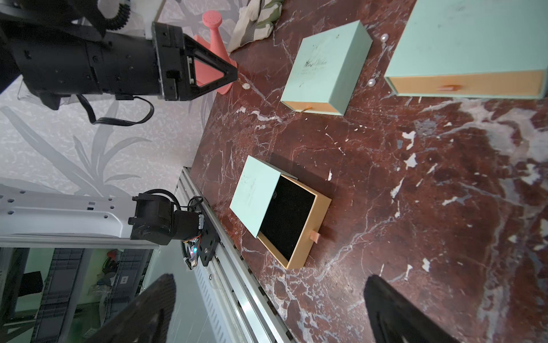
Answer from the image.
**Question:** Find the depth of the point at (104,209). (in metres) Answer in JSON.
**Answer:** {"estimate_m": 0.352}

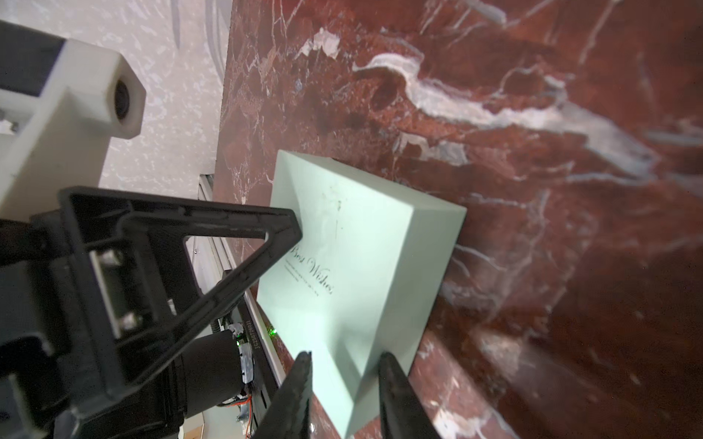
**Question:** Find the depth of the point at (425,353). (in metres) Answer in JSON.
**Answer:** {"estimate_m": 0.113}

